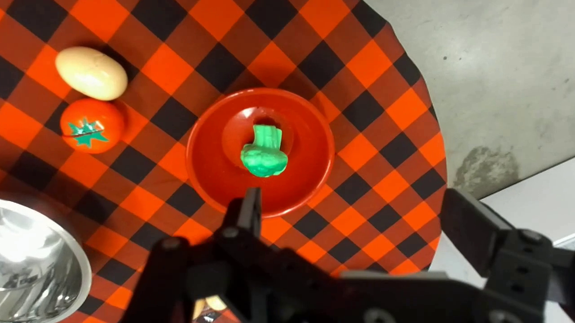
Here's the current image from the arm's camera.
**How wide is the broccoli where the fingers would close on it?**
about 4.6 centimetres

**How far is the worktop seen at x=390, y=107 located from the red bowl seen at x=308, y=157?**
about 12.1 centimetres

